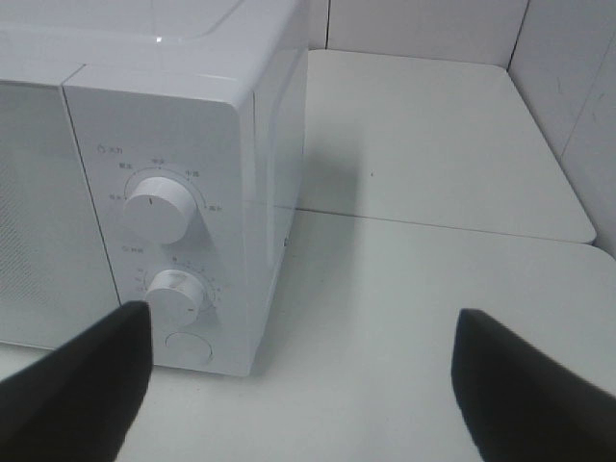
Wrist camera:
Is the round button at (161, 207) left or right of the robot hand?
left
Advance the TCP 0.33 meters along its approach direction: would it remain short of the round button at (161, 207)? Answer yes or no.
no
